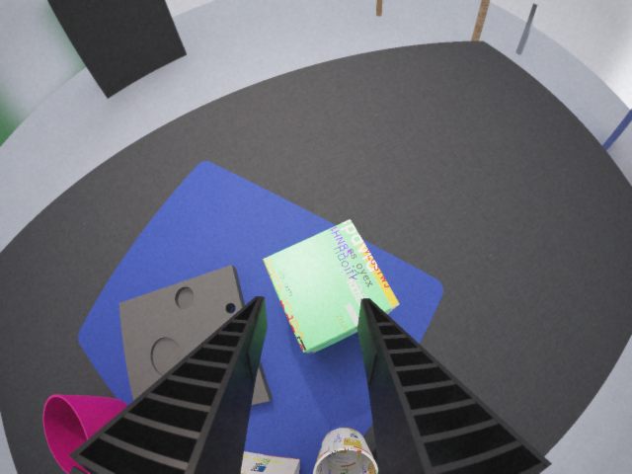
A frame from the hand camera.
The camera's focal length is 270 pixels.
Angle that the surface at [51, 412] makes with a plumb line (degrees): 0
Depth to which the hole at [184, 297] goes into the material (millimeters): 6
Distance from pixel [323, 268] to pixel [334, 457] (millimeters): 171
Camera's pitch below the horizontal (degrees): 65
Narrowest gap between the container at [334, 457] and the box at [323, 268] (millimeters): 72
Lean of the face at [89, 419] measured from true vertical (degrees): 0
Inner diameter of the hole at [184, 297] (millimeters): 23
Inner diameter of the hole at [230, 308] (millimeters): 10
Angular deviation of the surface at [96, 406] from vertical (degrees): 2
